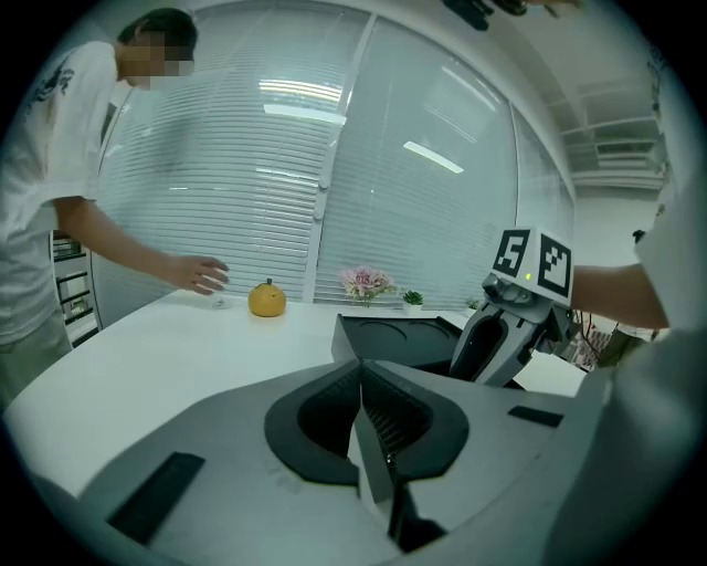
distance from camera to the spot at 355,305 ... 587 mm.
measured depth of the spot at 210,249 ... 419 mm.
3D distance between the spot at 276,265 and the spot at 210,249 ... 227 mm.
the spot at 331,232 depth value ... 518 mm.
